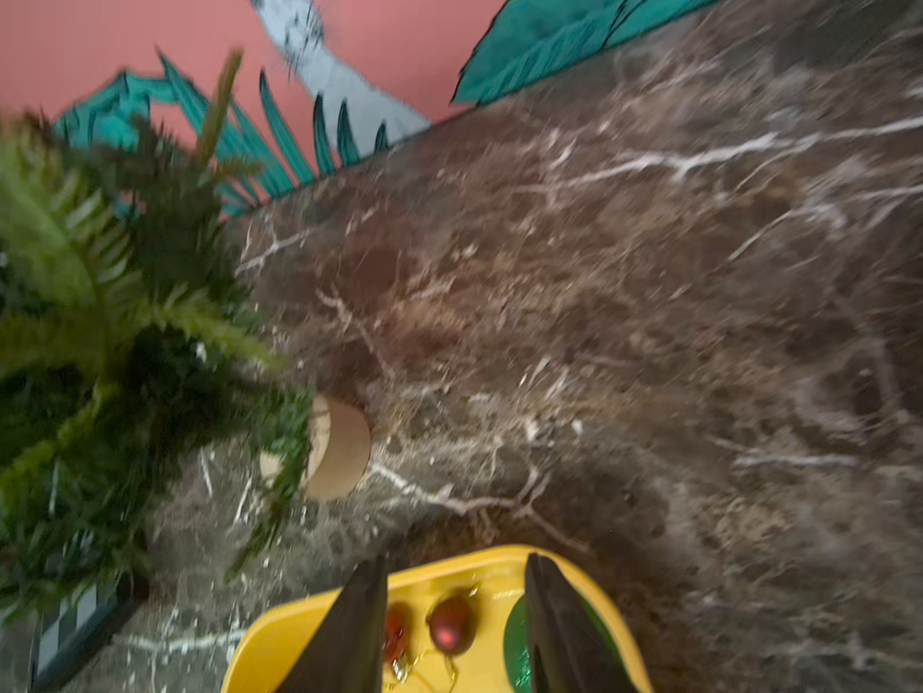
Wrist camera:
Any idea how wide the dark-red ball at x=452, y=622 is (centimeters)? ~2.7 cm
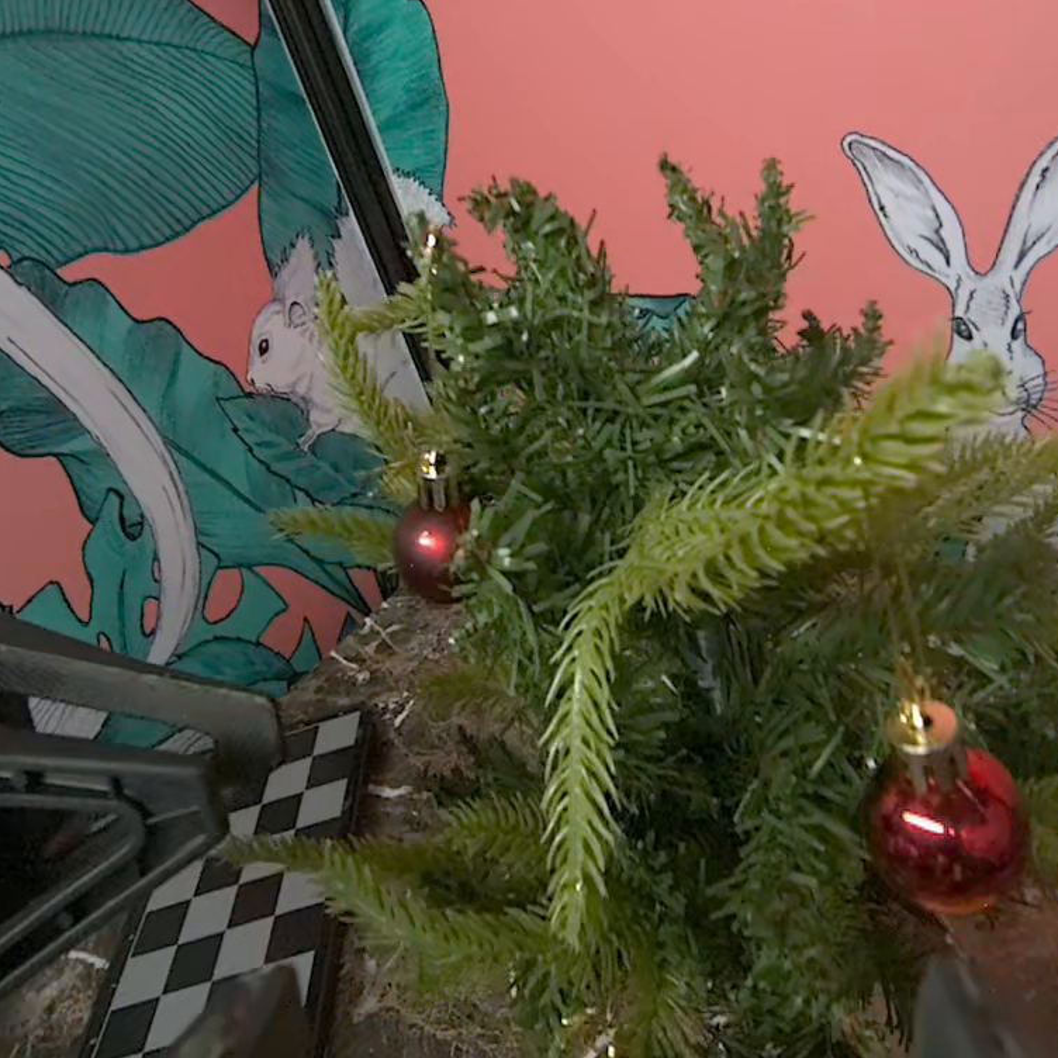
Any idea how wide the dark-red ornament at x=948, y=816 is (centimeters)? ~2.5 cm
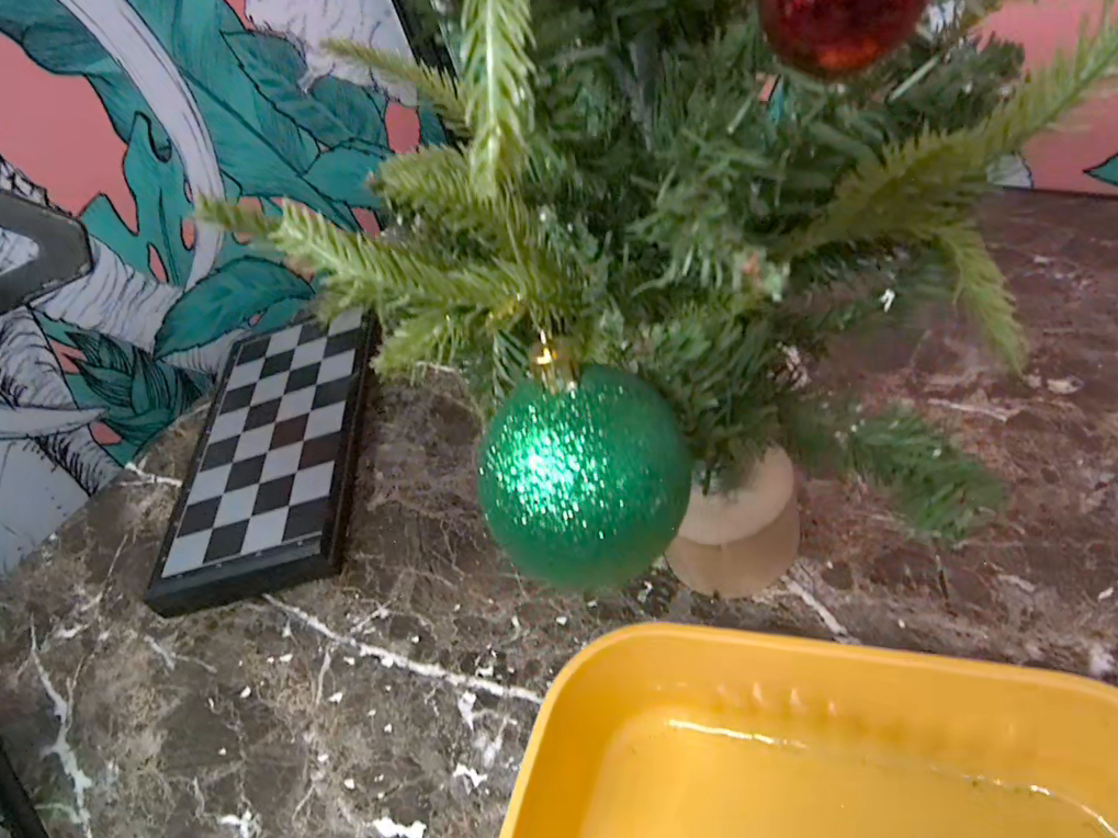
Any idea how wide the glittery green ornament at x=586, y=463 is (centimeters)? ~5.4 cm
